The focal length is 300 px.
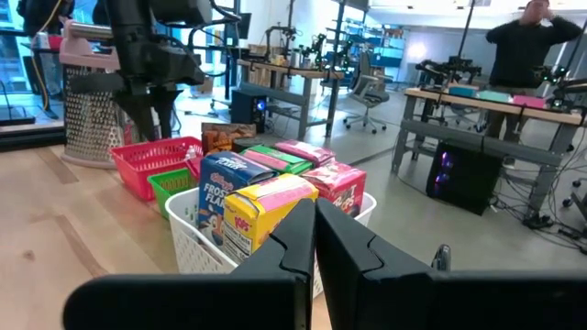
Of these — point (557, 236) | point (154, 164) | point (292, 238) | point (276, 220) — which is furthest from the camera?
point (557, 236)

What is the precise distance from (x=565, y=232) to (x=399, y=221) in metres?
1.007

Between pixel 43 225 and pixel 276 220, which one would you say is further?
pixel 43 225

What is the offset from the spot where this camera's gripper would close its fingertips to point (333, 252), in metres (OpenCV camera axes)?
(0.000, 0.005, -0.031)

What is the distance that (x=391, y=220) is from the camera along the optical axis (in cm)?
174.1

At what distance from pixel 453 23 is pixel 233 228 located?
4195 millimetres

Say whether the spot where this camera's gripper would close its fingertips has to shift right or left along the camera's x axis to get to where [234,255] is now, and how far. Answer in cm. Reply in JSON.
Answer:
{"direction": "left", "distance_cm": 5.6}

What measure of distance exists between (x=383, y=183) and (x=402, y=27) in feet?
8.281

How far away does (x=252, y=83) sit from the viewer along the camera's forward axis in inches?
131.32

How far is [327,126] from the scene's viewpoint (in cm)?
319.7

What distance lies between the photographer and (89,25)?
516 mm

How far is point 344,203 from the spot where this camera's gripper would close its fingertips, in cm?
19.0

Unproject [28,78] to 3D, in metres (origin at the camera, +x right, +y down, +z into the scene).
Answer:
(-3.052, -1.007, 3.413)

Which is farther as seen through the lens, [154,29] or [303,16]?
[303,16]

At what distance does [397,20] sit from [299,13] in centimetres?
131.7

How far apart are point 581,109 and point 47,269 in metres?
1.894

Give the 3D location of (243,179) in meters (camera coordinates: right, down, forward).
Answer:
(-0.043, 0.012, 0.262)

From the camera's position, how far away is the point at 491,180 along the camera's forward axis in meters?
1.829

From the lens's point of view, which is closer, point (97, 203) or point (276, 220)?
point (276, 220)

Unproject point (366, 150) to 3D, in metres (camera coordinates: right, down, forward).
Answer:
(0.707, -0.137, 2.838)

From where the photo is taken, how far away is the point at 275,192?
0.234 meters

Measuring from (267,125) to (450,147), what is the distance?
1.897 meters

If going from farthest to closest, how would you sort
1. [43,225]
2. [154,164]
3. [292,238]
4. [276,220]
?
[154,164], [43,225], [276,220], [292,238]

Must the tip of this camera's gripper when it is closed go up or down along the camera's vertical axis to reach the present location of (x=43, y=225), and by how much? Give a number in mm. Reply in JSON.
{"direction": "down", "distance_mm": 57}

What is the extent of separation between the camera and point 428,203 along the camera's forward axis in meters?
1.995

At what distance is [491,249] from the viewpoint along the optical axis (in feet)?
5.115

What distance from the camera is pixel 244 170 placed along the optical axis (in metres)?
0.269
